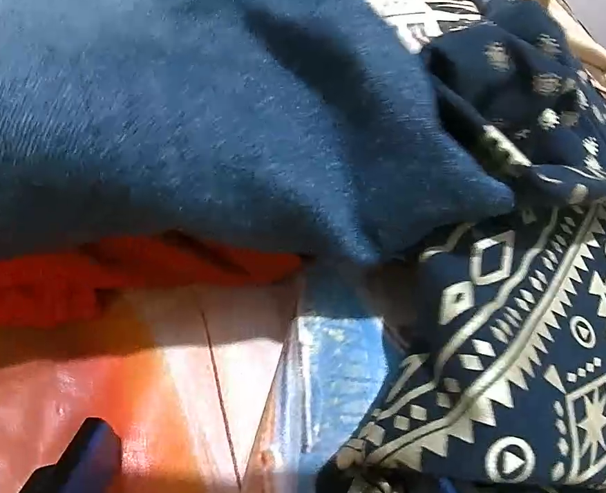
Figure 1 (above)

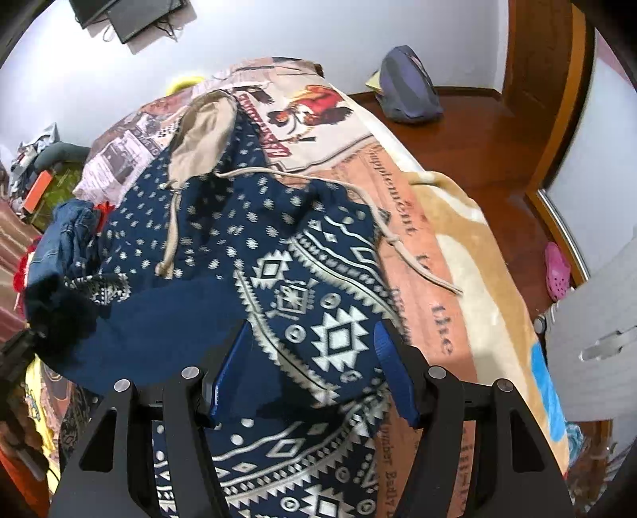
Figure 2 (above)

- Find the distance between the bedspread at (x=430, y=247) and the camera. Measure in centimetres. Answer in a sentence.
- The bedspread at (x=430, y=247) is at a depth of 18.4 cm.
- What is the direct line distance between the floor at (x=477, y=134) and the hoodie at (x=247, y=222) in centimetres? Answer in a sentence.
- The distance from the floor at (x=477, y=134) to the hoodie at (x=247, y=222) is 137.9 cm.
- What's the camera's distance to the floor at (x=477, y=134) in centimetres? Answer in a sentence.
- From where the picture was taken, the floor at (x=477, y=134) is about 96.9 cm away.
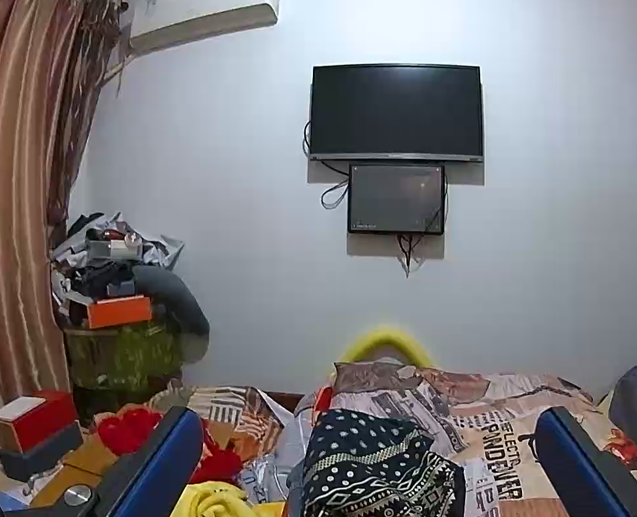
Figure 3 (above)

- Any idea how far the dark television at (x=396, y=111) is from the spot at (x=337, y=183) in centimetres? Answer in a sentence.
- The segment joining the dark television at (x=396, y=111) and the spot at (x=337, y=183) has a length of 40.0 cm.
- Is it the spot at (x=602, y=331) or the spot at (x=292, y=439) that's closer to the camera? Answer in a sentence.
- Of the spot at (x=602, y=331) and the spot at (x=292, y=439), the one in front from the camera's view is the spot at (x=292, y=439).
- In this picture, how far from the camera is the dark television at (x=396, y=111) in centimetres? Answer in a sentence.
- The dark television at (x=396, y=111) has a depth from the camera of 157.4 cm.
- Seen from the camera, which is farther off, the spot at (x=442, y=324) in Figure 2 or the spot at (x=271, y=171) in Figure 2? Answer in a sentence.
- Measured from the camera, the farther of the spot at (x=442, y=324) in Figure 2 and the spot at (x=271, y=171) in Figure 2 is the spot at (x=271, y=171) in Figure 2.
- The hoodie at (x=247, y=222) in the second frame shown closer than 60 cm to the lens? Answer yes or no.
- yes
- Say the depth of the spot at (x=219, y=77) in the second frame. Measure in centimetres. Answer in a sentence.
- From where the picture was taken, the spot at (x=219, y=77) in the second frame is about 49.0 cm away.
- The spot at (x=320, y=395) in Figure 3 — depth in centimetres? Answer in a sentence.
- The spot at (x=320, y=395) in Figure 3 appears at a camera distance of 89.8 cm.
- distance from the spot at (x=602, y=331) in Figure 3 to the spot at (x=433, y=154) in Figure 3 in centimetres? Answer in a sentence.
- From the spot at (x=602, y=331) in Figure 3 to the spot at (x=433, y=154) in Figure 3 it is 112.2 cm.
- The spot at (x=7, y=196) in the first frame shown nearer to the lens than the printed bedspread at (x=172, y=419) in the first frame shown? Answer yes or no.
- yes
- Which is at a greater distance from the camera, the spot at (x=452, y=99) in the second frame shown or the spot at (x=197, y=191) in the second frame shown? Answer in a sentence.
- Between the spot at (x=452, y=99) in the second frame shown and the spot at (x=197, y=191) in the second frame shown, the one lying at greater depth is the spot at (x=452, y=99) in the second frame shown.
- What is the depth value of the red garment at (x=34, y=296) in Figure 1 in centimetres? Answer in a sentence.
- The red garment at (x=34, y=296) in Figure 1 appears at a camera distance of 12.2 cm.
